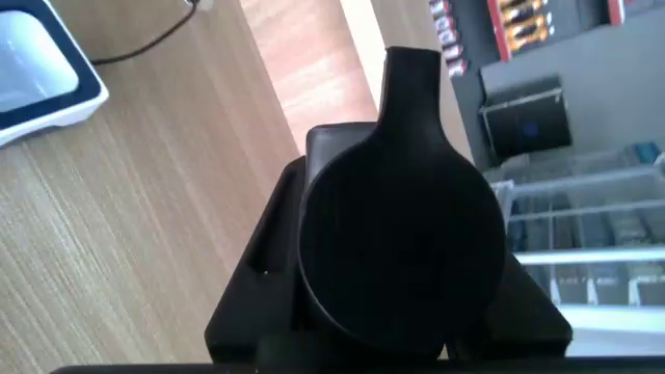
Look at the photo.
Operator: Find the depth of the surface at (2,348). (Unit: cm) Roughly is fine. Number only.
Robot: 27
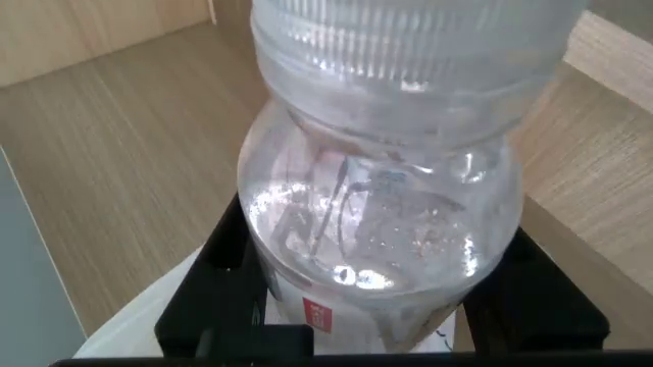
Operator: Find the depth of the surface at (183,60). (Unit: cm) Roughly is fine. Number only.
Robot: 40
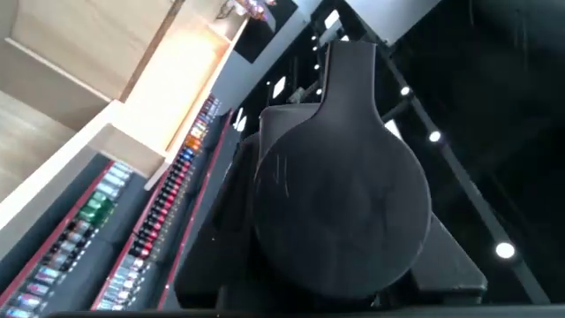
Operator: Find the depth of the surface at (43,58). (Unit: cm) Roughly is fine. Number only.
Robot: 59
